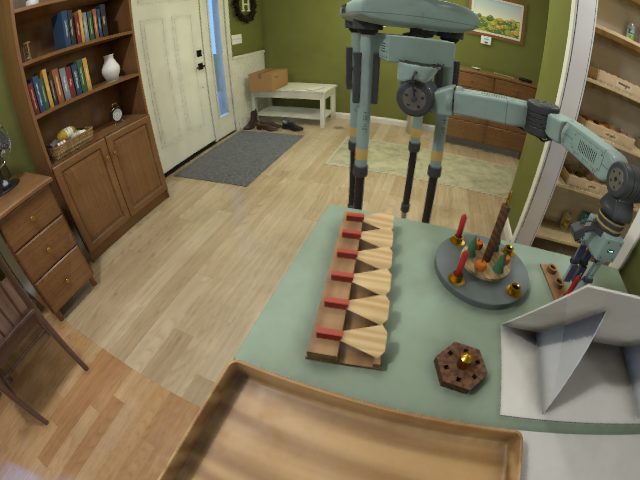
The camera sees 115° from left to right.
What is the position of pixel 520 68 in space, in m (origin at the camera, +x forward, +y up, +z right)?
(2.745, 1.950, 2.279)

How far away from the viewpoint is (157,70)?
2.236 metres

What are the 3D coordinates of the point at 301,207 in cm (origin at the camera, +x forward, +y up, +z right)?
(226.5, 23.3, -13.2)

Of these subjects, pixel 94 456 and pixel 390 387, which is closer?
pixel 390 387

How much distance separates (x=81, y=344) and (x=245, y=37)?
360.8 cm

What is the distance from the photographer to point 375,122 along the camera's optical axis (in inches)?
150.50

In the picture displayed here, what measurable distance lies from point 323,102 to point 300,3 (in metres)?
1.376

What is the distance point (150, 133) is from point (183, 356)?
163.8 cm

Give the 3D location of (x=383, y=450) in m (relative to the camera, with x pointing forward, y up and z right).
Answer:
(0.359, -0.284, 0.086)

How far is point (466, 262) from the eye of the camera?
0.632m

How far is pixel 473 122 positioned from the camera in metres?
3.042

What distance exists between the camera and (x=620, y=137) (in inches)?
47.84

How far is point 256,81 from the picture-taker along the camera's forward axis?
11.095 ft

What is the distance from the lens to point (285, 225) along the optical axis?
2096 mm

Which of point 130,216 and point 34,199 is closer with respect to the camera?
point 34,199

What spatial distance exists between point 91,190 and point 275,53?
10.038 ft

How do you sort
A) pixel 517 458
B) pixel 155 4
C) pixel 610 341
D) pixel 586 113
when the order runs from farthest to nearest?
pixel 155 4, pixel 586 113, pixel 610 341, pixel 517 458

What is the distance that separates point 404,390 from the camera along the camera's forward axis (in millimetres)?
455

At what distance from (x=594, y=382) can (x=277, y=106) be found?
4.385 m

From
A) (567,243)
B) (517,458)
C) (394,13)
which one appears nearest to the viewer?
(517,458)

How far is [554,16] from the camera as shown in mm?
1152

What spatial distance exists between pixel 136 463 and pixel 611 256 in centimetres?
159.9

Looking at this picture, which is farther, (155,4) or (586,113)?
(155,4)
